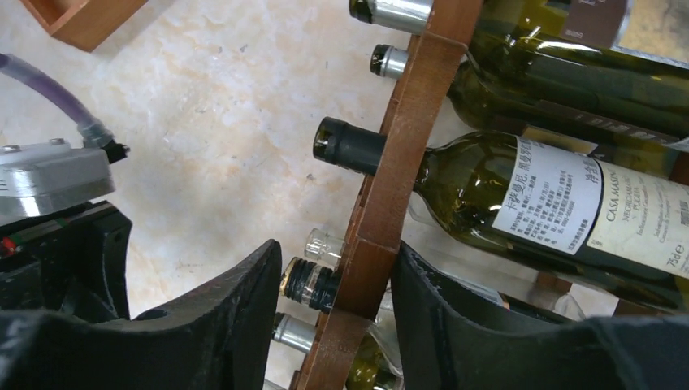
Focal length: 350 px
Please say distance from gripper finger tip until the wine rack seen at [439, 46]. 8.5 cm.
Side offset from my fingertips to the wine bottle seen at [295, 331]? I'd say 4.5 cm to the left.
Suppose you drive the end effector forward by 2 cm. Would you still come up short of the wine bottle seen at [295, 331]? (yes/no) yes
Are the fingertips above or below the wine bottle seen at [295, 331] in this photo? In the photo, the fingertips are above the wine bottle seen at [295, 331].
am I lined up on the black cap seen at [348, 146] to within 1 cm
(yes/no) no
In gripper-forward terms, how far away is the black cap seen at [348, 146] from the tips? Something like 8.8 cm.
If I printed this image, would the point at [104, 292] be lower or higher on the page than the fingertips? The point at [104, 292] is lower in the image.
